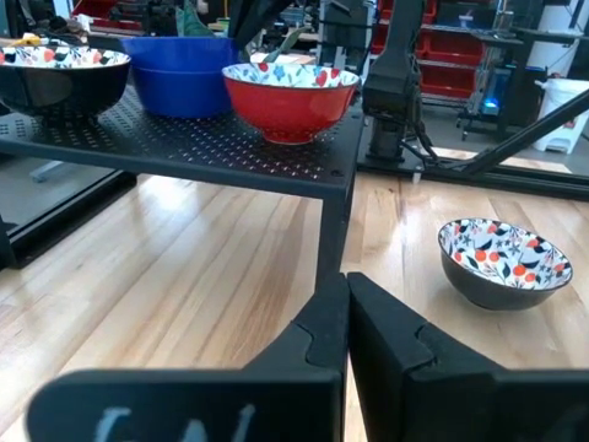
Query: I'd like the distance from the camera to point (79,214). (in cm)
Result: About 48.6 centimeters
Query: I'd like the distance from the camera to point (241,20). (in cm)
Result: About 38.1 centimeters
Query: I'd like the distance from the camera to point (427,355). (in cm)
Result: About 6.2 centimeters
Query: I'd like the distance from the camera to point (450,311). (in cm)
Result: About 37.3 centimeters
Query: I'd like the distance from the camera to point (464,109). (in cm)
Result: About 350.2 centimeters
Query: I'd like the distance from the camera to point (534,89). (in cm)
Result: About 337.7 centimeters
